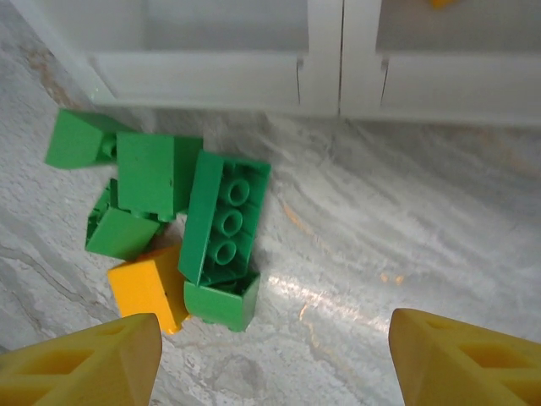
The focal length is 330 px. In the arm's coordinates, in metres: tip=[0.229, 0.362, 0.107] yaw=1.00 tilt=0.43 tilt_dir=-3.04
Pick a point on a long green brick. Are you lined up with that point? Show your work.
Long green brick: pixel (223, 221)
Where the gripper would land: (318, 250)
Offset right in the image ≈ -0.041 m
Offset up in the image ≈ 0.020 m
Image right, in the arm's axes = (cos(yaw), sin(yaw)) = (cos(1.00), sin(1.00)) = (0.540, 0.841)
Image up, in the arm's axes = (-sin(yaw), cos(yaw)) = (-0.841, 0.540)
Move = offset right · image right + offset up · image up = -0.041 · (0.540, 0.841) + 0.020 · (-0.841, 0.540) = (-0.039, -0.024) m
Goal = tip + move = (0.229, 0.362) + (-0.039, -0.024) = (0.190, 0.338) m
Length of the move = √((-0.039)² + (-0.024)²) = 0.046 m
Lined up (within 0.02 m)? 0.046 ≥ 0.02, so no
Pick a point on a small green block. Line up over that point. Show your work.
Small green block: pixel (222, 303)
Where the gripper would land: (318, 250)
Offset right in the image ≈ -0.044 m
Offset up in the image ≈ -0.021 m
Image right, in the arm's axes = (cos(yaw), sin(yaw)) = (cos(1.00), sin(1.00)) = (0.540, 0.841)
Image up, in the arm's axes = (-sin(yaw), cos(yaw)) = (-0.841, 0.540)
Move = offset right · image right + offset up · image up = -0.044 · (0.540, 0.841) + (-0.021) · (-0.841, 0.540) = (-0.006, -0.048) m
Goal = tip + move = (0.229, 0.362) + (-0.006, -0.048) = (0.223, 0.314) m
Length of the move = √((-0.006)² + (-0.048)²) = 0.048 m
Lined up before the move (within 0.02 m)? 0.048 ≥ 0.02, so no
